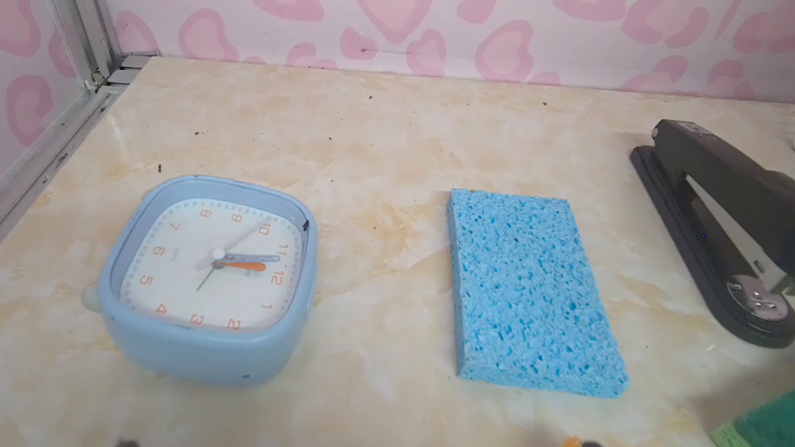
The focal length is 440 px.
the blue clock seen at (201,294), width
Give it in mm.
About 91 mm
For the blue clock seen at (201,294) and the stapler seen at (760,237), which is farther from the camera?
The stapler
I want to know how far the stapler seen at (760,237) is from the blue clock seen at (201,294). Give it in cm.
About 28.2 cm
